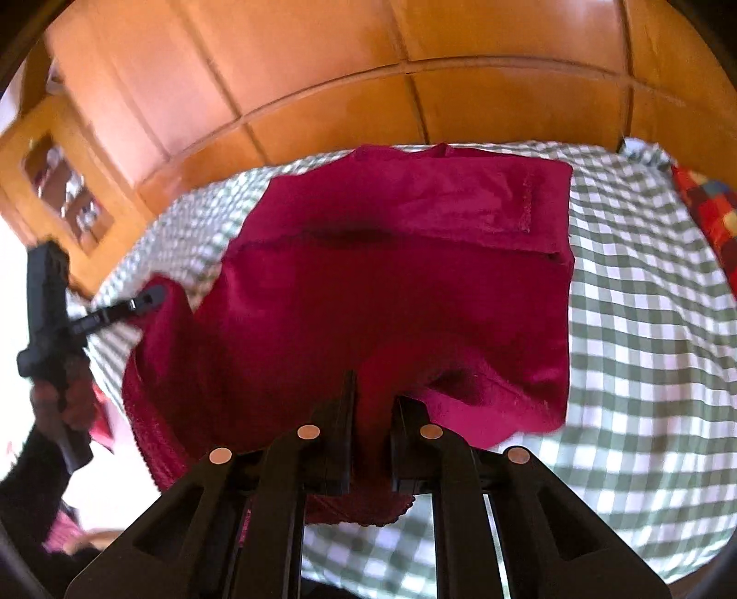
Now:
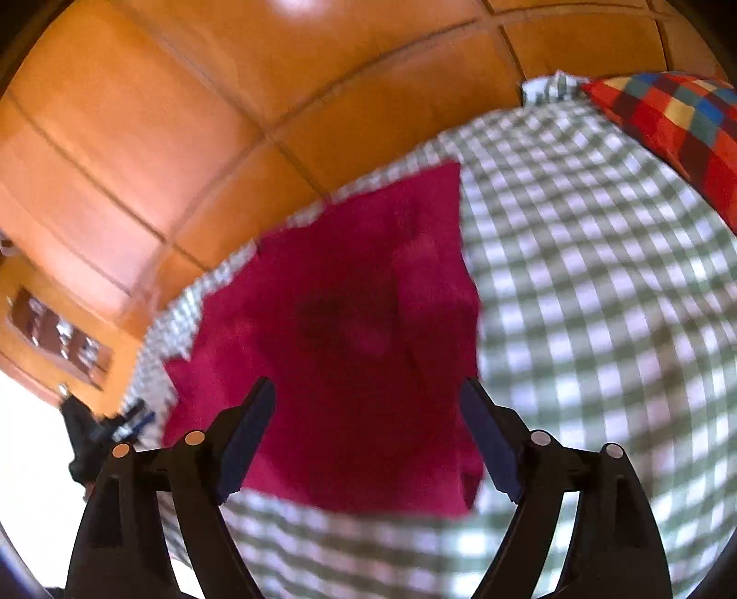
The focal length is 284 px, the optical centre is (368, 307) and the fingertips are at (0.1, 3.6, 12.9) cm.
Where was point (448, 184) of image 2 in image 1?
[561, 180]
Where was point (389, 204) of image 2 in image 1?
[514, 168]
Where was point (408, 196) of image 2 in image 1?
[533, 169]
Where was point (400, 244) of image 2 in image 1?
[520, 203]
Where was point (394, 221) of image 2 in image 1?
[519, 182]
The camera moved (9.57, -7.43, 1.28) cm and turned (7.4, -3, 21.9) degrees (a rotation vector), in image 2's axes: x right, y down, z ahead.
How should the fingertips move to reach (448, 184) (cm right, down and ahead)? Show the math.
In image 1: (561, 180)
Lens distortion: too large to triangulate
Estimated depth ≈ 25.0 cm
Right of the camera ≈ 7.8 cm
Down from the camera ≈ -11.9 cm
Offset = (right, down, depth) - fingertips = (7.8, -11.9, 25.0) - (0.1, 3.6, 12.9) = (7.7, -15.5, 12.1) cm
If I closed now, would that point be between the fingertips? no
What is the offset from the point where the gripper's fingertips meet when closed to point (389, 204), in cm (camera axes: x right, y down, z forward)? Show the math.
In image 1: (514, 168)
Lens distortion: too large to triangulate
Estimated depth ≈ 28.1 cm
Right of the camera ≈ 2.2 cm
Down from the camera ≈ -10.6 cm
Offset = (right, down, depth) - fingertips = (2.2, -10.6, 28.1) - (0.1, 3.6, 12.9) = (2.1, -14.2, 15.2) cm
If I closed now, would that point be between the fingertips? no
